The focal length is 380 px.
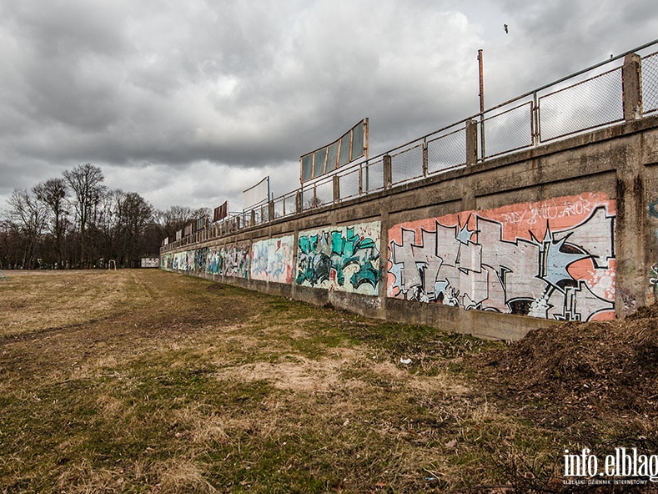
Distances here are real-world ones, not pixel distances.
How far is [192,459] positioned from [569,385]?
16.0 feet

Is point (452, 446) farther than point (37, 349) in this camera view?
No

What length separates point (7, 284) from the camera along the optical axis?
27.9 meters

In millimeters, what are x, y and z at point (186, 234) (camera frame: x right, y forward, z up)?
(-21238, 56738, 1791)

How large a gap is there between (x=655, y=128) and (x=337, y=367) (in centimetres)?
682

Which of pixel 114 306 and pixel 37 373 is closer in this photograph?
pixel 37 373

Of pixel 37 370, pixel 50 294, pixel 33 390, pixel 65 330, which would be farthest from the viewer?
pixel 50 294

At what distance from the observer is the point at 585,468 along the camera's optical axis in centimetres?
341

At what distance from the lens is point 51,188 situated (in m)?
62.0

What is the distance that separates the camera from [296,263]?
19420 mm

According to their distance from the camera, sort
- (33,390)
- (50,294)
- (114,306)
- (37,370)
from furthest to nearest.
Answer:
(50,294)
(114,306)
(37,370)
(33,390)

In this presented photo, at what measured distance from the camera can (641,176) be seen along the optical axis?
22.1ft

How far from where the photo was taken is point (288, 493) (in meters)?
3.31

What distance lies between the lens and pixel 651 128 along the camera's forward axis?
663cm

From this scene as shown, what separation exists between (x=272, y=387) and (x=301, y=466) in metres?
2.36

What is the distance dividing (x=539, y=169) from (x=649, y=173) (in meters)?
1.92

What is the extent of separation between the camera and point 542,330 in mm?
6855

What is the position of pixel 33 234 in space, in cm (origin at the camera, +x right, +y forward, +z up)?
(-5110, 6539, 223)

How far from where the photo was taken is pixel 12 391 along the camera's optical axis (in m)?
5.86

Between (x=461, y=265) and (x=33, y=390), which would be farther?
(x=461, y=265)

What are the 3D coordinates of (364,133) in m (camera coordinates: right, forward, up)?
(1.42, 15.35, 4.53)

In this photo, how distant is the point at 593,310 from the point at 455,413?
4218 millimetres

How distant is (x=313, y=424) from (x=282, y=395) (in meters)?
1.10
